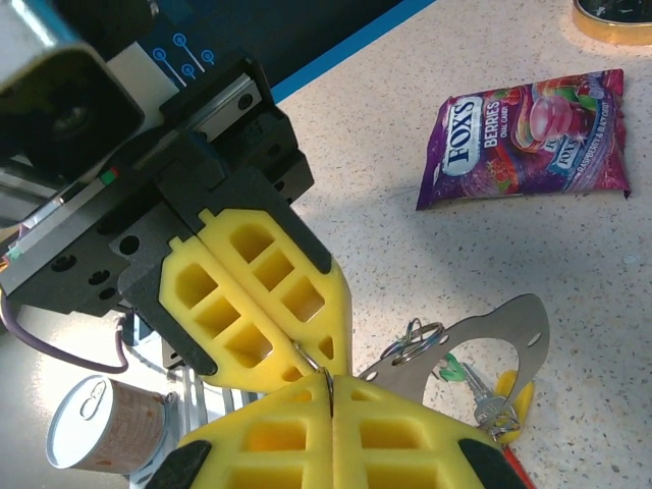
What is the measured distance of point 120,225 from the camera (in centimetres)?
12.0

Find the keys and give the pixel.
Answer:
(489, 399)

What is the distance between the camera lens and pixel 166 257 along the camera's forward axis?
0.367 feet

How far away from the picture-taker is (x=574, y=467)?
0.758 feet

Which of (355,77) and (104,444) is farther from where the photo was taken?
(355,77)

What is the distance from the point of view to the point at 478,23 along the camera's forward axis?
0.496 meters

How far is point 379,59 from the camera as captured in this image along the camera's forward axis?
0.547 metres

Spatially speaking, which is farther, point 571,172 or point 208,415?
point 208,415

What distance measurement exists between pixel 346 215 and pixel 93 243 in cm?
31.4

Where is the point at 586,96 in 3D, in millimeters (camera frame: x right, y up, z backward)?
(219, 129, -333)

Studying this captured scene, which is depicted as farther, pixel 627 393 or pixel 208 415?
pixel 208 415

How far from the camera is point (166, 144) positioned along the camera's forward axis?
4.76 inches

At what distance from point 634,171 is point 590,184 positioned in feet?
0.129

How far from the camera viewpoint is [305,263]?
0.377 feet

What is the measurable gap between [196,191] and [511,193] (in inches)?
11.59

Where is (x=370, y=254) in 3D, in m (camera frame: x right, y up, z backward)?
(0.040, -0.005, -0.377)

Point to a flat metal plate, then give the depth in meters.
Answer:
(514,326), 0.152 meters

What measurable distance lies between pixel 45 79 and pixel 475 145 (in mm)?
347

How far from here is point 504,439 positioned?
24.9 centimetres
